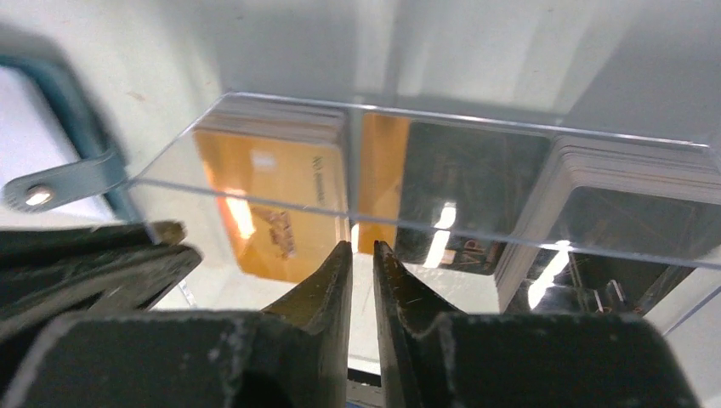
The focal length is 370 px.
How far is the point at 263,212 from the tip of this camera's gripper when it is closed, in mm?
44

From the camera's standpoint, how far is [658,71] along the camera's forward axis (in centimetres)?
11.9

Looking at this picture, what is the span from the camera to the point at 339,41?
133 mm

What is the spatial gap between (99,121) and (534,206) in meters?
0.21

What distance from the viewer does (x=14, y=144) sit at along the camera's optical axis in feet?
0.61

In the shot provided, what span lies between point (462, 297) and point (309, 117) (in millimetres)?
143

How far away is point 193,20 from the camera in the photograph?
0.14 metres

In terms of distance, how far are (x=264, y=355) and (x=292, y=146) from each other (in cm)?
9.9

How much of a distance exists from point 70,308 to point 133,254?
22 mm

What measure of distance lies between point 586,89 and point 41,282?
0.18m

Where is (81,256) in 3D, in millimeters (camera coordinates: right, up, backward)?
(-89, -16, -114)

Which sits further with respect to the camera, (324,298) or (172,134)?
(172,134)

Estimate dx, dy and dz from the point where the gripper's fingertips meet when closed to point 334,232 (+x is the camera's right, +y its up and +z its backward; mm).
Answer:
(-12, 6, -4)

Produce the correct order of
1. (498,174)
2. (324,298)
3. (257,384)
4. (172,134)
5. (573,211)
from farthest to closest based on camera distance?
(172,134), (498,174), (573,211), (324,298), (257,384)

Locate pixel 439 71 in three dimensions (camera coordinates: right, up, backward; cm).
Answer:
(2.8, 4.9, -13.3)

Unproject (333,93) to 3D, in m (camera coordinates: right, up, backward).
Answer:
(-0.012, 0.045, -0.147)

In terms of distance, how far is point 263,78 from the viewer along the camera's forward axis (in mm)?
149

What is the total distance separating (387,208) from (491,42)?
82mm

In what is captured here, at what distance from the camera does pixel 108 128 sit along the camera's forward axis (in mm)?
184

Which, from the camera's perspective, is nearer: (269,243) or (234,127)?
(234,127)

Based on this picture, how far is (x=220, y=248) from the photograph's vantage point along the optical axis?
0.778 feet

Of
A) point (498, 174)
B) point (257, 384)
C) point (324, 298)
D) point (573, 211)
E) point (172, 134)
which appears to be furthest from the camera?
point (172, 134)

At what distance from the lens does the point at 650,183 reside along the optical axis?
0.387 feet

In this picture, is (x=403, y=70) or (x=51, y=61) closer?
(x=403, y=70)

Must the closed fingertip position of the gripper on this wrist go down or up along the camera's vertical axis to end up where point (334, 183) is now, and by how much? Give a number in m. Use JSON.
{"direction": "up", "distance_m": 0.025}

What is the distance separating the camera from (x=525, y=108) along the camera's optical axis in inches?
5.36

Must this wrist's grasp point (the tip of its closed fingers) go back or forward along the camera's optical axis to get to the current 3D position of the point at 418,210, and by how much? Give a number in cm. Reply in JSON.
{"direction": "forward", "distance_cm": 2.1}
